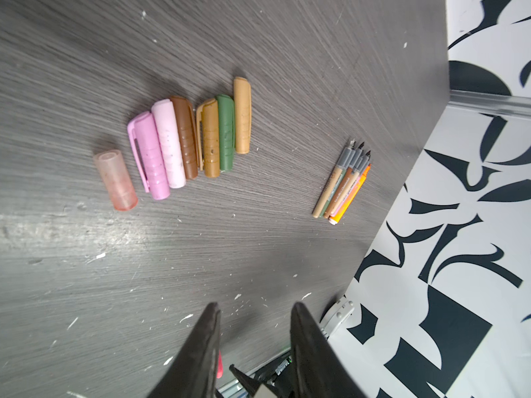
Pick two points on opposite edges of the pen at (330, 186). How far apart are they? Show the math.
Physical span ≈ 12.7 cm
Edge pixels: (315, 217), (354, 140)
Apparent span = √((354 - 315)² + (217 - 140)²) = 86 px
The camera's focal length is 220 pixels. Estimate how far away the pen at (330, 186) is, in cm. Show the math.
Depth = focal length × physical span / apparent span = 220 × 12.7 / 86 = 32.5 cm
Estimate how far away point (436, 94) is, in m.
0.521
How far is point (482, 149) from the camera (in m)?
0.597
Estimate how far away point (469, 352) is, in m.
0.552
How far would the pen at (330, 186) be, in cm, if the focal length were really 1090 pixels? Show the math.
Depth = focal length × physical span / apparent span = 1090 × 12.7 / 86 = 161.0 cm
